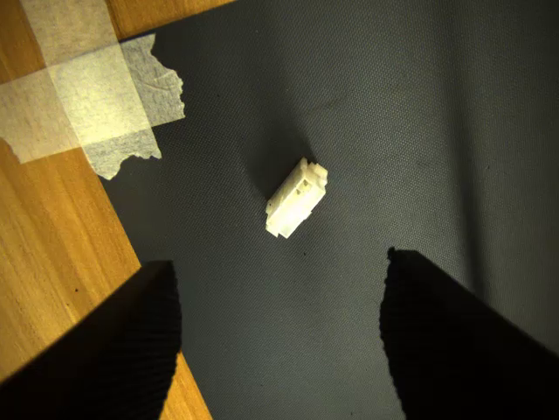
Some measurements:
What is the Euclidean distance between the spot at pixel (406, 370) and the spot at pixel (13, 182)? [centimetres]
19.6 cm
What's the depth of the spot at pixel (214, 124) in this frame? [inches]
8.8 in
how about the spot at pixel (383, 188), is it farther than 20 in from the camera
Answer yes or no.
no
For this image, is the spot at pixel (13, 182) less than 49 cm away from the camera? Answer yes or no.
yes
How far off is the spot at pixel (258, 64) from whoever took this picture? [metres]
0.215 m
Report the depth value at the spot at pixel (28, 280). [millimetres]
251 mm
